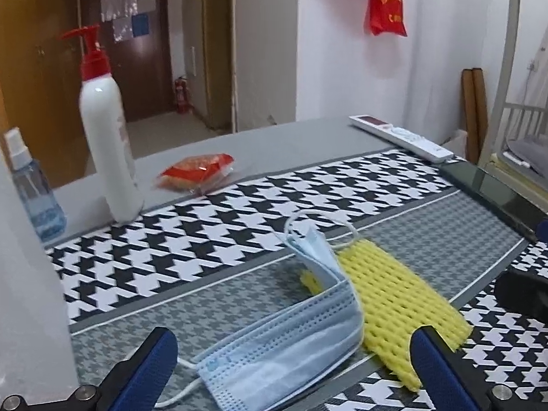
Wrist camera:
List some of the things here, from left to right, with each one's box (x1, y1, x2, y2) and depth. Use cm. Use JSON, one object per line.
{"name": "white pump bottle", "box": [63, 25, 144, 224], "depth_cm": 20.3}
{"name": "red snack packet", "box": [157, 154, 234, 192], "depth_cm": 30.2}
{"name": "red fire extinguisher", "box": [175, 77, 191, 114], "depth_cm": 302.2}
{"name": "yellow foam net", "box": [301, 240, 472, 391], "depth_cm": 19.0}
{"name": "white remote control", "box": [350, 115, 455, 164], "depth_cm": 39.8}

